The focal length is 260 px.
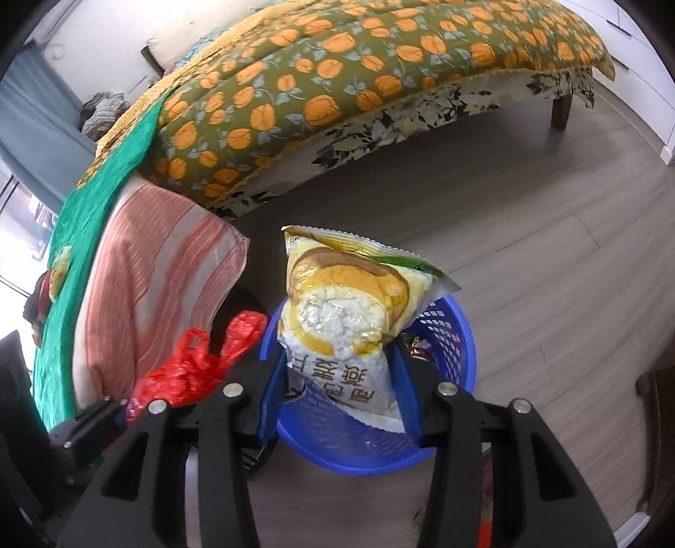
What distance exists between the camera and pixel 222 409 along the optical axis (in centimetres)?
6.5

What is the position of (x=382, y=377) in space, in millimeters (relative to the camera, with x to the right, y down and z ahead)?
(18, 40, 97)

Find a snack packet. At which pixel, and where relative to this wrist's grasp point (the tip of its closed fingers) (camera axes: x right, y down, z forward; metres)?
(342, 312), offset (0.001, -0.024, -0.033)

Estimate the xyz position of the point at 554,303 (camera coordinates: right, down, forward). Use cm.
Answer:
(46.4, 5.5, 41.1)

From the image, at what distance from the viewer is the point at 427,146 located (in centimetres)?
67.9

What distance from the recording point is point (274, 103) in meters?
0.317

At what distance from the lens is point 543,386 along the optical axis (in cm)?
36.3

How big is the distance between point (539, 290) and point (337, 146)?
0.529 m

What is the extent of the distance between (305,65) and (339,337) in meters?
0.404

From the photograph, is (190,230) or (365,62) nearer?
(365,62)

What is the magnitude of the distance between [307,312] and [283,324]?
0.040 feet

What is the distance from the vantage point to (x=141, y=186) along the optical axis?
0.266m

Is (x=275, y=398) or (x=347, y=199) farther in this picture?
(x=347, y=199)

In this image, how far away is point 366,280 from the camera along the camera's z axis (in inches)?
4.18

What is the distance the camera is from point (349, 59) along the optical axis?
28.4cm

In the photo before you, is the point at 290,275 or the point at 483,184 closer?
the point at 290,275

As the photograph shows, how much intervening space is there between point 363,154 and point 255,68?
30.0 cm

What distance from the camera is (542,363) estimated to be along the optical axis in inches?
15.02
